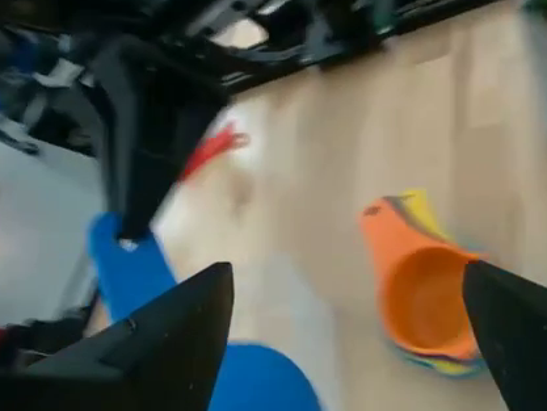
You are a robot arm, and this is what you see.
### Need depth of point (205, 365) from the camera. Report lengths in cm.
Around 8.5 cm.

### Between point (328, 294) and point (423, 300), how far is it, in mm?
They're about 109 mm apart.

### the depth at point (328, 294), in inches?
Point (328, 294) sits about 15.1 in away.

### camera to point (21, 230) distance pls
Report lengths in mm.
Depth: 2425 mm.

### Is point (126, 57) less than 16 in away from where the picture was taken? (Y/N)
Y.

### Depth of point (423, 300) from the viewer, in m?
Somewhere near 0.292 m.

